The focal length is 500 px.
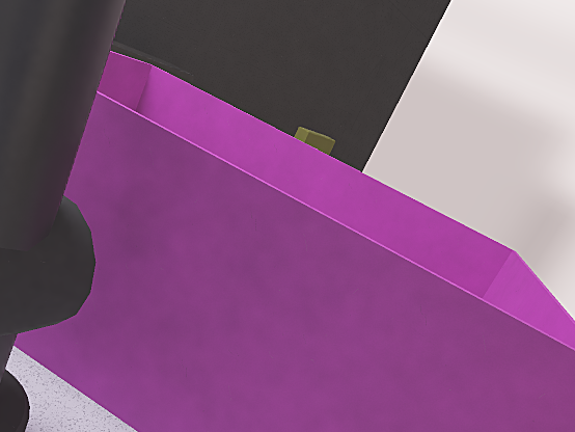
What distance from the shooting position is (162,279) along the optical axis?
35.8 centimetres

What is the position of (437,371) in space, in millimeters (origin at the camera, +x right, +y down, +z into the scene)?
(94, 97, 309)

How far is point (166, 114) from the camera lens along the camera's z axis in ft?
2.554

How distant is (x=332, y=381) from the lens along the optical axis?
0.329 meters

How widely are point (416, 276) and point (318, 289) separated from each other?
6.3cm

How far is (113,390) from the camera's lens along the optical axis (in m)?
0.381

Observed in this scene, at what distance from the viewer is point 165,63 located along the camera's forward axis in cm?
273.7

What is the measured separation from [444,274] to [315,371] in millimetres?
405

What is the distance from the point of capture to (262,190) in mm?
329

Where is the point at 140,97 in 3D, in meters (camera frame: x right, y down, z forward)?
(-0.232, -0.187, 0.788)

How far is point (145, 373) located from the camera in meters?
0.371

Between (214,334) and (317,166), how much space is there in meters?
0.411

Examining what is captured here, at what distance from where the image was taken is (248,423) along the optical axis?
35.1cm

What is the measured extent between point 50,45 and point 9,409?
224 millimetres

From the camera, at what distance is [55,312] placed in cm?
27.4

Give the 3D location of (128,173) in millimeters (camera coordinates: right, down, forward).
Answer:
(-114, -30, 356)
